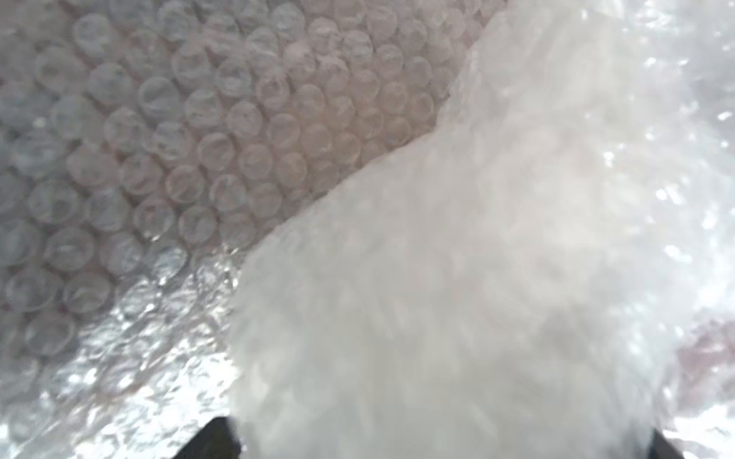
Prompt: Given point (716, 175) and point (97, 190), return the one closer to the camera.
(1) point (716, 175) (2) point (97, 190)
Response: 1

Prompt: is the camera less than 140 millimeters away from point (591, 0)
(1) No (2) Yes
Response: 2

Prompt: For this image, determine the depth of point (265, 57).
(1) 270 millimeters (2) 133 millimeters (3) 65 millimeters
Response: 2

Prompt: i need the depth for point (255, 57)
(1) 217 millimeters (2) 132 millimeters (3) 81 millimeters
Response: 2

